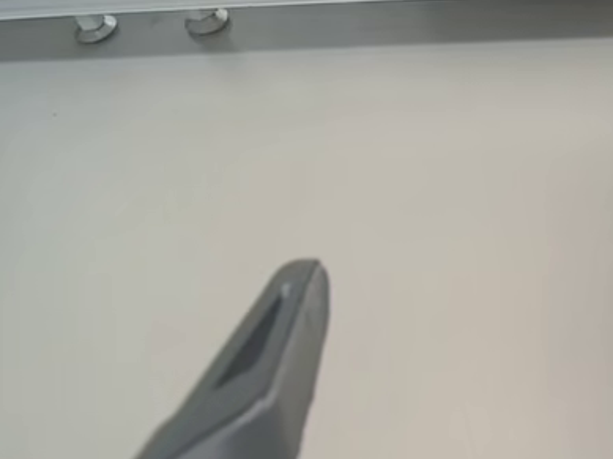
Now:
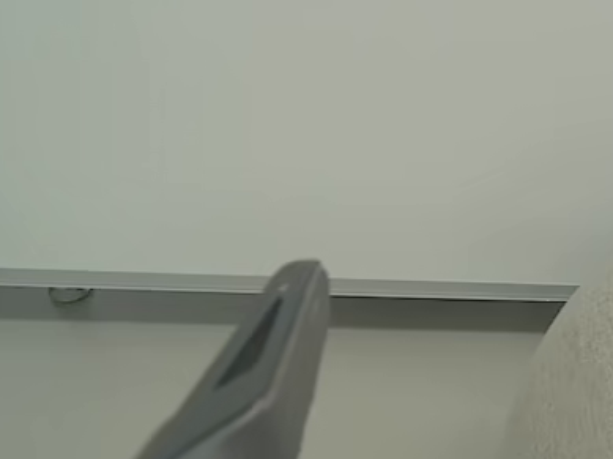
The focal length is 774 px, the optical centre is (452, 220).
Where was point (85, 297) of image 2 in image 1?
[224, 26]
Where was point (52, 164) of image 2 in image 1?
out of view
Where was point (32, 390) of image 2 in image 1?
[182, 123]
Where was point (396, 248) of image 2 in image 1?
out of view
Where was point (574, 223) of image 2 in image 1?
out of view
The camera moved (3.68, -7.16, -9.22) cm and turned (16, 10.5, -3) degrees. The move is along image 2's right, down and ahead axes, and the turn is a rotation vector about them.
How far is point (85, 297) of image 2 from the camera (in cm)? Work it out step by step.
Same point in image 1: (224, 26)
Lens distortion: small
With the camera's turn undone = (224, 26) rotated by (-16, -10.5, 3) degrees = (75, 225)
Disparity in y = 225 − 297 = -72 px
Pixels from centre = 225 − 220 = 5 px
Depth = (focal length × move down − pixels from centre × move ahead) / disparity = (774 × (-7.16) − 5 × (-9.22)) / (-72) = (-5541.84 − (-46.1)) / (-72) = -5495.74 / (-72) = 76.3 cm
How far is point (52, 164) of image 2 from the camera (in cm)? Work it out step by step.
Same point in image 1: out of view, so can't triangulate
Depth ≈ 60.8 cm
